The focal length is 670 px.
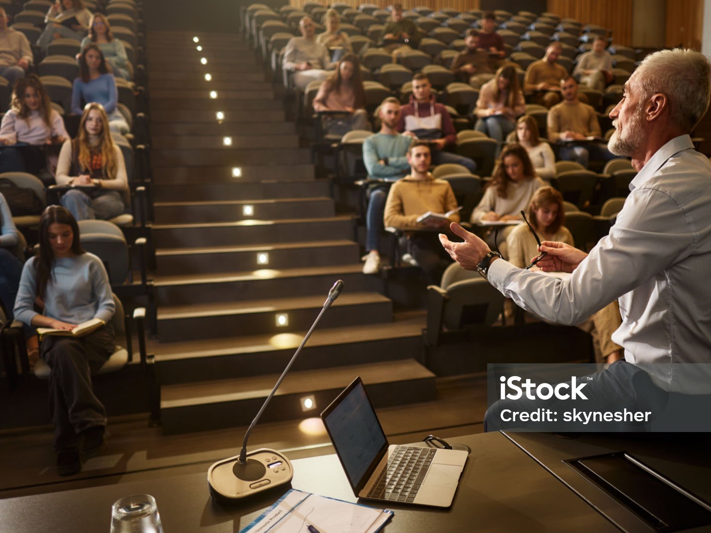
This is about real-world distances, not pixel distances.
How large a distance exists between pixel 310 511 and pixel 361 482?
104 millimetres

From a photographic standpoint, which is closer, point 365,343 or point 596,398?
point 596,398

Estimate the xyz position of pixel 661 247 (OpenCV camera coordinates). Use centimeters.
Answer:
(53, -3, 113)

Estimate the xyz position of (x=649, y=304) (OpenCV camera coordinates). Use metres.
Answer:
(0.55, 0.07, 1.22)

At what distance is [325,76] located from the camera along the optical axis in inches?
233

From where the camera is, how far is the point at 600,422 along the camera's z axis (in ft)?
4.31

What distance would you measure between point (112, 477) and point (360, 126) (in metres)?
3.36

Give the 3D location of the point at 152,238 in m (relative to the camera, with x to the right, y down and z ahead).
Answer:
(-1.20, -0.16, 4.06)

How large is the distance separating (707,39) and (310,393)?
6.72m

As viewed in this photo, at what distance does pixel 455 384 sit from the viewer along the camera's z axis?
338 centimetres

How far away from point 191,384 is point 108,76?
9.20 ft

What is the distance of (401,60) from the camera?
7.25m

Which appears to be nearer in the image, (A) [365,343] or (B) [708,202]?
(B) [708,202]

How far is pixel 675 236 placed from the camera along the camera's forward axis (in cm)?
113

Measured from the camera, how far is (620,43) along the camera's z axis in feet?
36.8

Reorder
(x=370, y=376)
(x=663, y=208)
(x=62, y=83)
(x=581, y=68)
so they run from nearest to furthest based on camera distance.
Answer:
(x=663, y=208) < (x=370, y=376) < (x=62, y=83) < (x=581, y=68)

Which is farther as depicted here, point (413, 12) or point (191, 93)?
point (413, 12)

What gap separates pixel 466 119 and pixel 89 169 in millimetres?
3067

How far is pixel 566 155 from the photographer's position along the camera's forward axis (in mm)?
5266

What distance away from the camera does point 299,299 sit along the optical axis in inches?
148

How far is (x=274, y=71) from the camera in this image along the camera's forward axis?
690 cm

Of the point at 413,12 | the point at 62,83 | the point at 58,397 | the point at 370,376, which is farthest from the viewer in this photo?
the point at 413,12

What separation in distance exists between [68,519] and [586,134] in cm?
512
